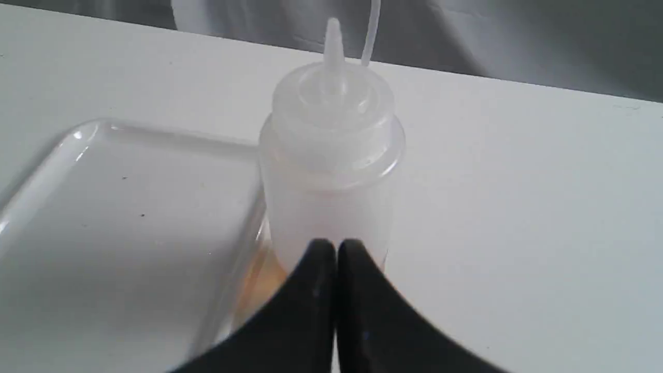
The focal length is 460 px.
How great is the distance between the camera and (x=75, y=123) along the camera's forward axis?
1.375 ft

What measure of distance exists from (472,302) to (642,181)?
8.24 inches

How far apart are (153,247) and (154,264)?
1.5 centimetres

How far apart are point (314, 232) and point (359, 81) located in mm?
71

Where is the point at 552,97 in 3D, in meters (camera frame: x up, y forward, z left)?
(0.081, 0.484, -0.229)

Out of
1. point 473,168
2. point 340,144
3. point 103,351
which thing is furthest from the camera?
point 473,168

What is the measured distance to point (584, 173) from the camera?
1.350 feet

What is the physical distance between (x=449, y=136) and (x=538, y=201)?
98mm

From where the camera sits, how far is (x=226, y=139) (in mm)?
416

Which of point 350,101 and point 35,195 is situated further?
point 35,195

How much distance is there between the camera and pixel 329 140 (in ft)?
0.61

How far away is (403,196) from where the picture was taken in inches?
15.13

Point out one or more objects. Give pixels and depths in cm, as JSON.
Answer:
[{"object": "squeeze bottle", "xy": [331, 156], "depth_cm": 18.8}]

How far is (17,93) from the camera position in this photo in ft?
1.45

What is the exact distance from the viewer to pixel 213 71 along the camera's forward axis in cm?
48.4

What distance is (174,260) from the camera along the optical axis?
0.33m

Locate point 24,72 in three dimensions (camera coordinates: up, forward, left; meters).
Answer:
(0.103, 0.464, 0.307)
